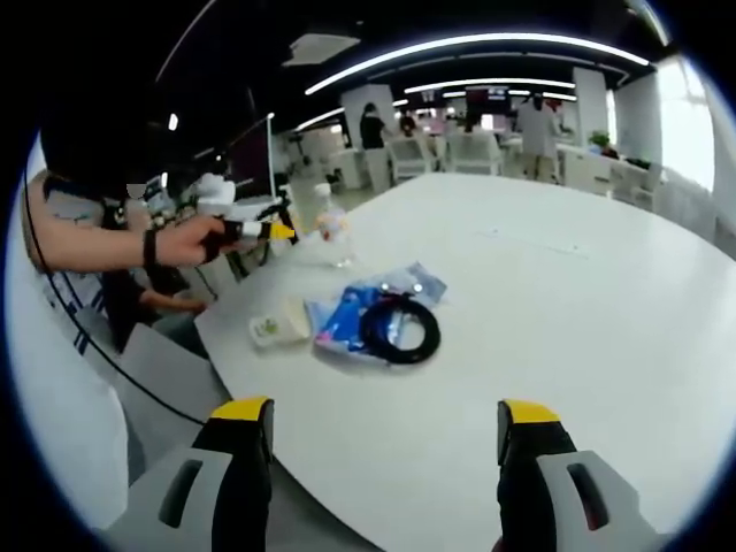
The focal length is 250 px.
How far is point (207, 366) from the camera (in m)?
0.356
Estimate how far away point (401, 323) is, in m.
0.348
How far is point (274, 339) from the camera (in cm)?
34.4
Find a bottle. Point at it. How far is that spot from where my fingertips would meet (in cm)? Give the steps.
Where the fingertips would meet: pixel (398, 390), depth: about 12.8 cm
Bottle: pixel (330, 219), depth: about 45.9 cm
Forward = object depth - fingertip depth = 45.9 - 12.8 = 33.1 cm
Right of the fingertips: about -10.4 cm
Down from the fingertips: about -19.5 cm
Straight-line distance = sqrt(forward^2 + right^2 + down^2) = sqrt(33.1^2 + (-10.4)^2 + (-19.5)^2) = 39.8 cm
